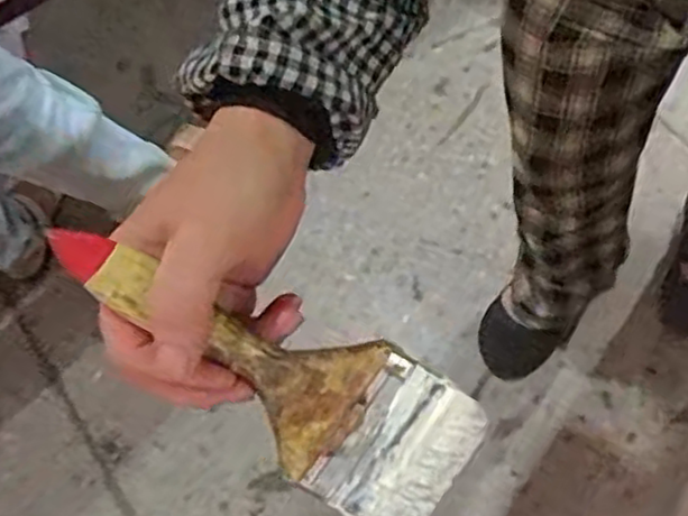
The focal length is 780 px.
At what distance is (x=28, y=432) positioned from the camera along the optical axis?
1148 millimetres

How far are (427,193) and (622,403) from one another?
426mm

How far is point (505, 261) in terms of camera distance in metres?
1.183

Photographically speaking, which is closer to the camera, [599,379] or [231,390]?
[231,390]

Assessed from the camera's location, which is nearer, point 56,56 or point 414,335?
point 414,335

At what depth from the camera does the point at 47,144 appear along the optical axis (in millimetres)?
946

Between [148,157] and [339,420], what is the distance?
830 millimetres

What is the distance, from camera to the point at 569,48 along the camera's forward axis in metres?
0.618

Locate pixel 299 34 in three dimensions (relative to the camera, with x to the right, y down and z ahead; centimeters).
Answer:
(-1.9, -9.6, 33.3)

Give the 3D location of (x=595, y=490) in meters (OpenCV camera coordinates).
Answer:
(0.337, 0.311, 1.025)

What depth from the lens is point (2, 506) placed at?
43.71 inches

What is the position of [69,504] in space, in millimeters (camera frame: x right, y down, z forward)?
(-381, 342, 1113)

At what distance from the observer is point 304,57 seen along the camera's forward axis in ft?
1.086

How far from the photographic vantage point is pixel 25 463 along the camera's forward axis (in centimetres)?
113.2

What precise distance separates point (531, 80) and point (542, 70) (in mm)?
19

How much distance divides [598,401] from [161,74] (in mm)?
1011

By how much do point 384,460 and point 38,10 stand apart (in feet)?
3.719

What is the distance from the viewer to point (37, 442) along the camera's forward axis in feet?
3.749

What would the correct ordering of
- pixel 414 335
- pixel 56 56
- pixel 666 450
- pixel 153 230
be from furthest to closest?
pixel 56 56
pixel 414 335
pixel 666 450
pixel 153 230

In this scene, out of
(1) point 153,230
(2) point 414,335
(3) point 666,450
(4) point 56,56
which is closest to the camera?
(1) point 153,230

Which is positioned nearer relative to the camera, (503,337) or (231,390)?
(231,390)

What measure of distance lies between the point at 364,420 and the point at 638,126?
0.484m

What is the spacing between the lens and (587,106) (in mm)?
653
